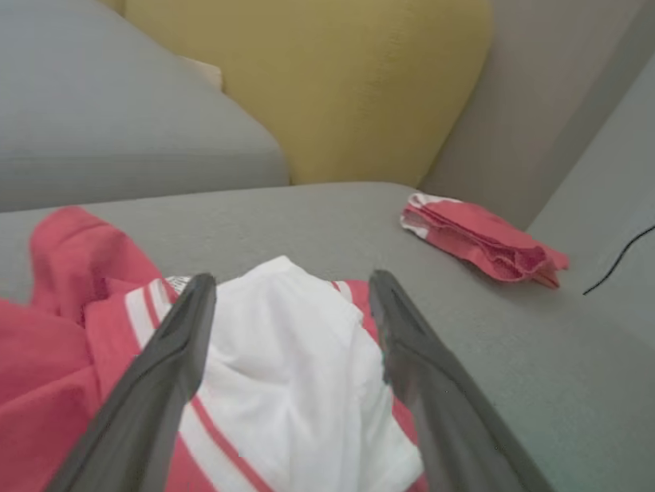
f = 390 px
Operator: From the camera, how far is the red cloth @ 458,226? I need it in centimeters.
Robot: 40.7 cm
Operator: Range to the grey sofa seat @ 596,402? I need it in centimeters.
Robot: 30.9 cm
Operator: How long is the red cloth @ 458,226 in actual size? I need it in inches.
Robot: 7.8 in
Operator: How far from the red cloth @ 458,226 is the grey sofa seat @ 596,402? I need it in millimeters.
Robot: 193 mm
